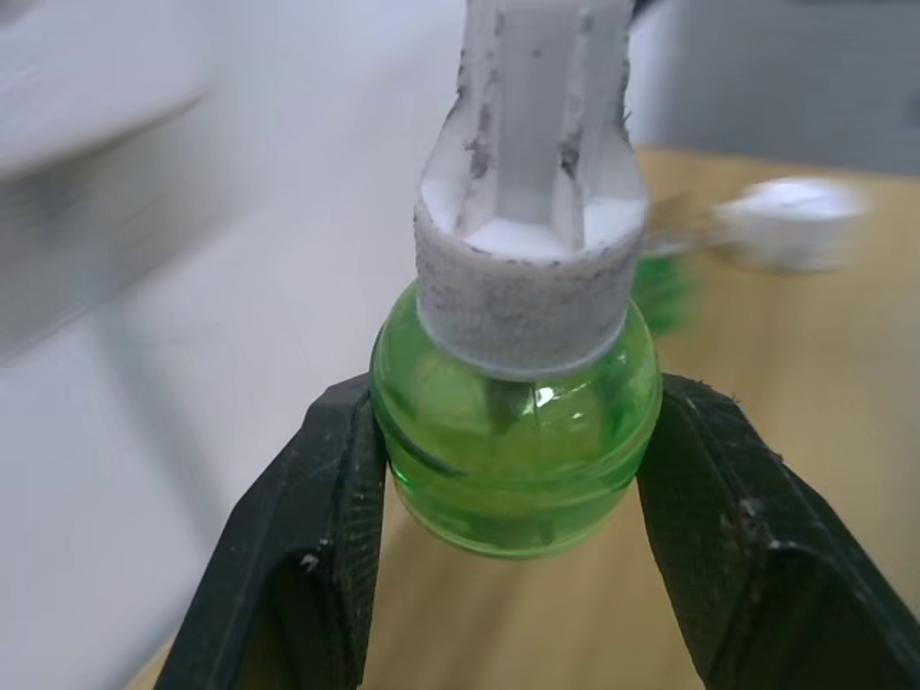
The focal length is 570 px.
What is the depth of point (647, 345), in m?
0.073
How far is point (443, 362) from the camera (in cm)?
6.6
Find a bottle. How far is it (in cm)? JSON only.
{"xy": [515, 377], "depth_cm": 6.1}
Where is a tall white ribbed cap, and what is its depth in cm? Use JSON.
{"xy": [532, 207], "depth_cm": 5.3}
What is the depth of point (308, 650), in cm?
6.1
